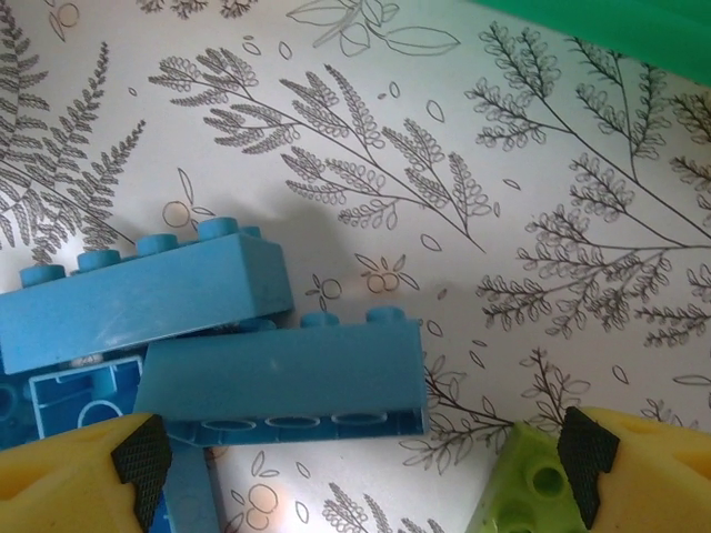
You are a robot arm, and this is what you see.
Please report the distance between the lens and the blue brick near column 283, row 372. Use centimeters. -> 9.3 cm.
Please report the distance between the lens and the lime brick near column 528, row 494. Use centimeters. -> 10.6 cm.
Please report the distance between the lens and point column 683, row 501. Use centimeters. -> 6.0 cm.
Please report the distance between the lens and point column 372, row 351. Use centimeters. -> 9.2 cm.
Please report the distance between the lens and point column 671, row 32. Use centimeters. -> 8.5 cm.
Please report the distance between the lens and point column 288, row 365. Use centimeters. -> 9.3 cm.
